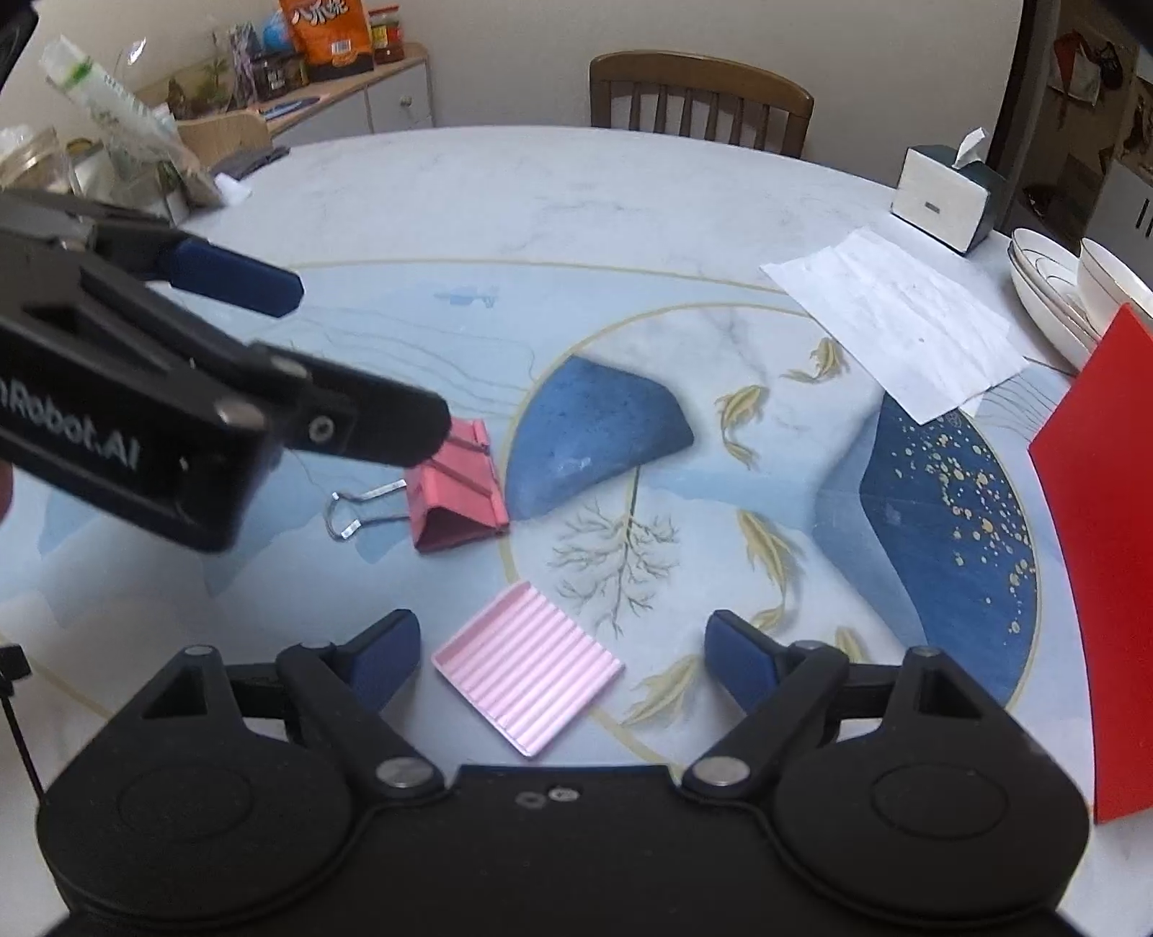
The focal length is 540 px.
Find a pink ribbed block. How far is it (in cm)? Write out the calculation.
Location: (522, 662)
Edges: (477, 614), (576, 714)
Apparent size = √((576 - 477)² + (714 - 614)²) = 141 px
Physical size ≈ 4.3 cm
Distance from the camera = focal length · physical size / apparent size = 540 · 4.3 / 141 = 16.5 cm
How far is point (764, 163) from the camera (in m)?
0.430
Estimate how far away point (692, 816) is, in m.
0.050
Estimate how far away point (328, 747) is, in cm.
6.2
